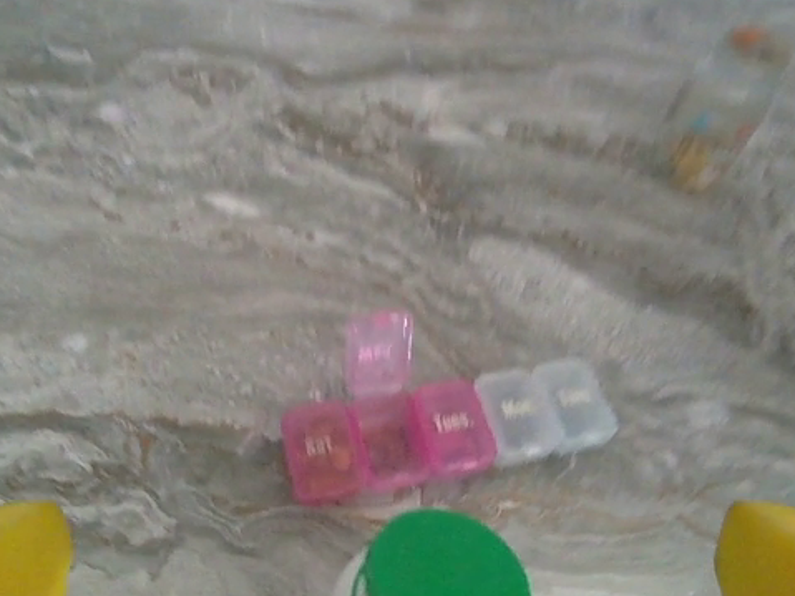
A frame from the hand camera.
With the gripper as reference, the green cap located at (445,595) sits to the right.
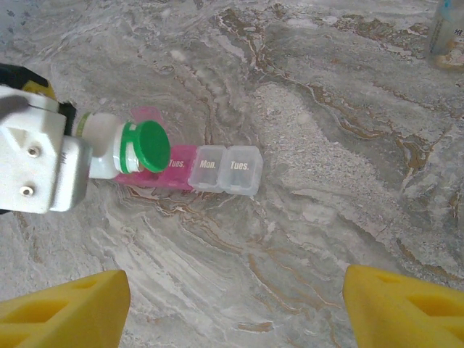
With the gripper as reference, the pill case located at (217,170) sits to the left.
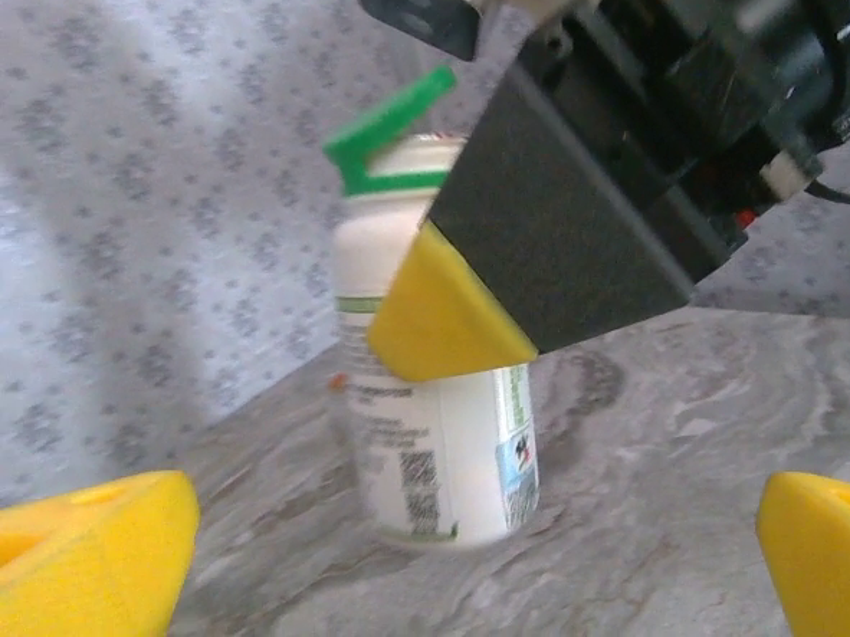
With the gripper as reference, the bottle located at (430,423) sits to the left.
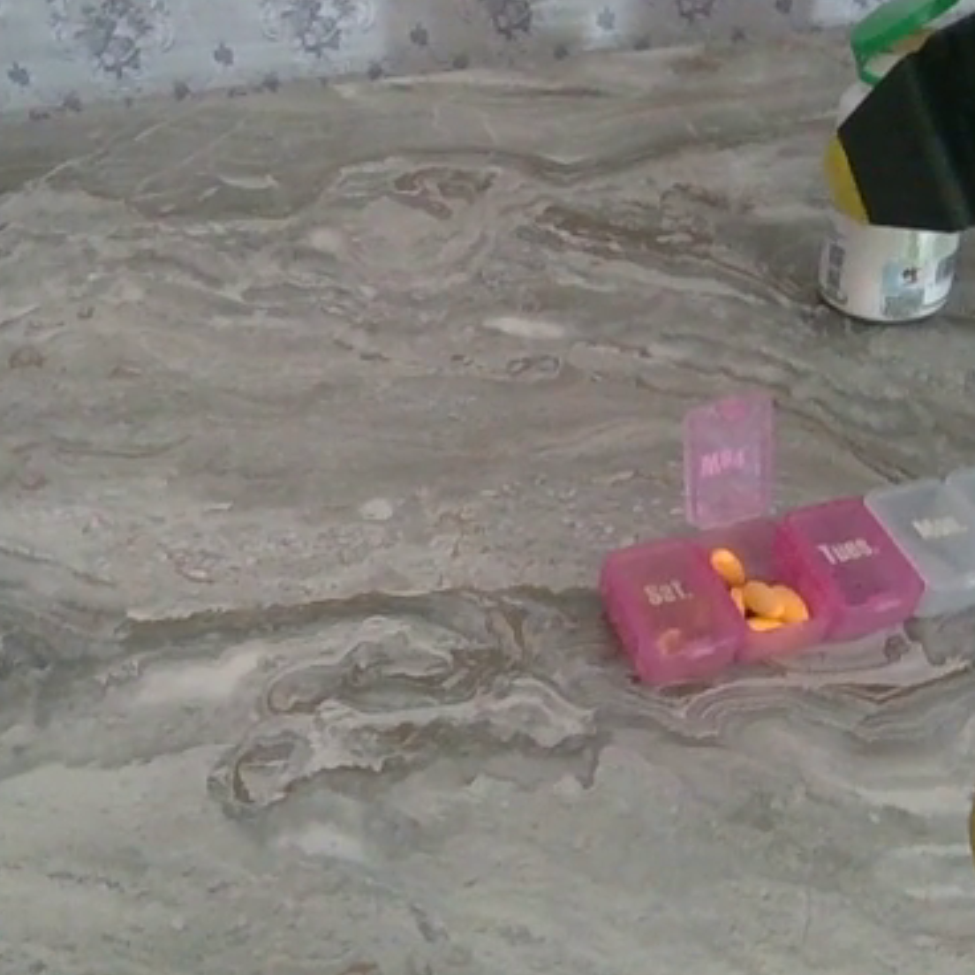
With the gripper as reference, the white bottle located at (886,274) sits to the right.
